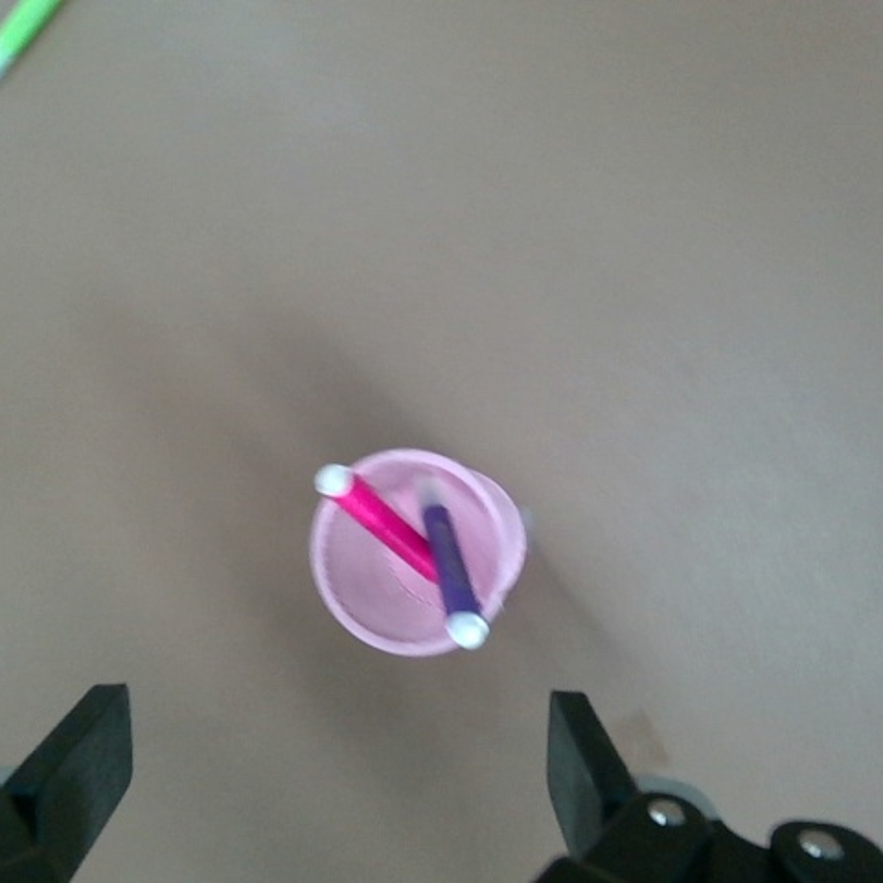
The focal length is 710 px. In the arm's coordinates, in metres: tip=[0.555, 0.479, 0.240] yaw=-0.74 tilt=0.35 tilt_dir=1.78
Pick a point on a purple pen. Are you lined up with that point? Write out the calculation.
Purple pen: pixel (468, 626)
Where the gripper would land: (452, 617)
Error right in the image ≈ 0.006 m
Error up in the image ≈ -0.004 m
Image right, in the arm's axes = (cos(yaw), sin(yaw)) = (cos(-0.74), sin(-0.74)) = (0.738, -0.674)
Image up, in the arm's axes = (-sin(yaw), cos(yaw)) = (0.674, 0.738)
Move = error right × image right + error up × image up = 0.006 × (0.738, -0.674) + (-0.004) × (0.674, 0.738) = (0.002, -0.007) m
Goal = tip + move = (0.555, 0.479) + (0.002, -0.007) = (0.557, 0.472) m
Length of the move = √(0.002² + (-0.007)²) = 0.007 m
Lined up (within 0.02 m)? 0.007 < 0.02, so yes
